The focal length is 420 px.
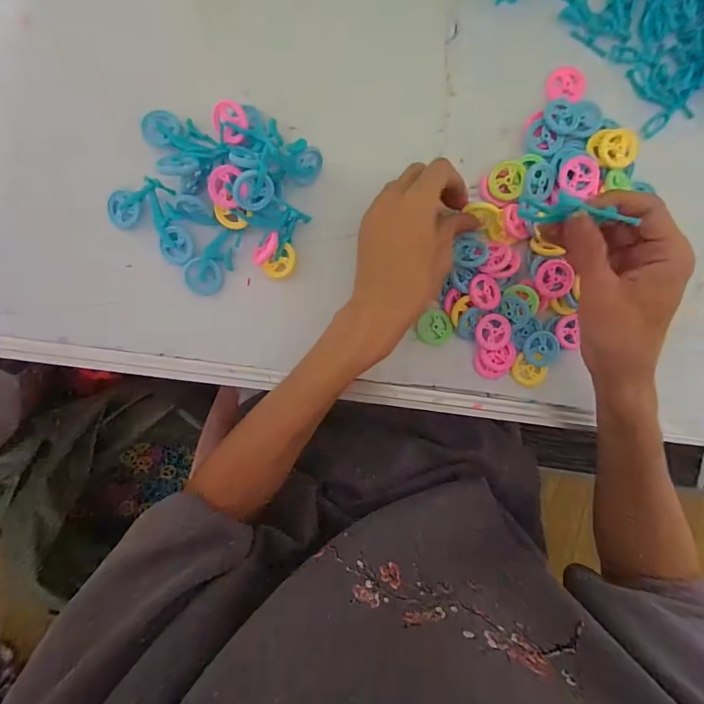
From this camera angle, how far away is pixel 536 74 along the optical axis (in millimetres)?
340

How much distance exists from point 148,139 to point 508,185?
0.288 meters

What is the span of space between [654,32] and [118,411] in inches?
29.04

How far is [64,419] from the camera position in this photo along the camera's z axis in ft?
2.033

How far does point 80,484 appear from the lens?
605 mm

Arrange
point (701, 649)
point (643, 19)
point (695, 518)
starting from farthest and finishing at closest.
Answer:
point (695, 518), point (643, 19), point (701, 649)

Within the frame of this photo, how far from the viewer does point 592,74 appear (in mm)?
344

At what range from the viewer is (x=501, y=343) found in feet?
1.129

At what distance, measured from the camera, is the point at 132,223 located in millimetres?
331

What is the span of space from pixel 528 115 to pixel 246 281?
0.865 feet

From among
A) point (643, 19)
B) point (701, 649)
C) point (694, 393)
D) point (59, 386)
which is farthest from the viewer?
point (59, 386)

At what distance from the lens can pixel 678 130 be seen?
1.151ft

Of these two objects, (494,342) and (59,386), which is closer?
(494,342)

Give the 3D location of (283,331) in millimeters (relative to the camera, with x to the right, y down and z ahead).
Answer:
(-58, -18, 351)

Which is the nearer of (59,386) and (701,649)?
(701,649)

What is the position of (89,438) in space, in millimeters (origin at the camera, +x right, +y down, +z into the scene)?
(-381, 126, 605)

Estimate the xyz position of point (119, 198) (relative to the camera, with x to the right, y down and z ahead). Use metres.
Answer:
(-0.183, -0.121, 0.327)

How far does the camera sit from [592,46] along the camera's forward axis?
341 millimetres

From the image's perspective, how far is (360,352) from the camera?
28.9 cm

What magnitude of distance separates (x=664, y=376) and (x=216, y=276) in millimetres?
404

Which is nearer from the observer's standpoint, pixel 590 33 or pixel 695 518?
pixel 590 33

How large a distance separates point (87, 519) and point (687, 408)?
0.760 meters
